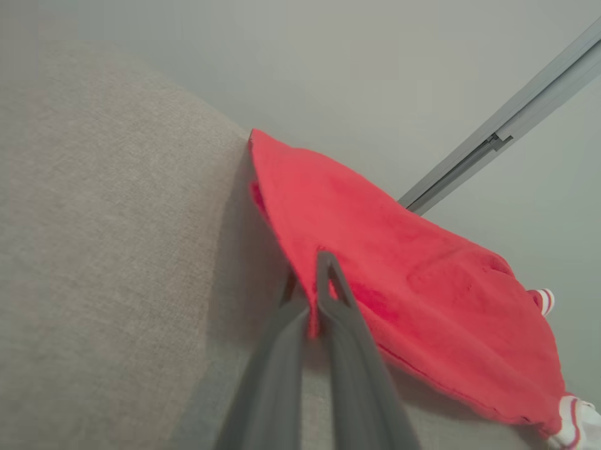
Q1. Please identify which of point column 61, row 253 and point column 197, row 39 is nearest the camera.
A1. point column 61, row 253

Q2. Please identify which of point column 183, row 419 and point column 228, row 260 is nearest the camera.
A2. point column 183, row 419

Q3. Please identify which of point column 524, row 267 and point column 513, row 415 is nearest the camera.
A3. point column 513, row 415

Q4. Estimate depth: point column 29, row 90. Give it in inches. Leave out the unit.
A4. 7.1

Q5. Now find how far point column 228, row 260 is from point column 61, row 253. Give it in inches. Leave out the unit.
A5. 3.0

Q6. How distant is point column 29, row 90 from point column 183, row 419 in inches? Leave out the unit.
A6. 7.9

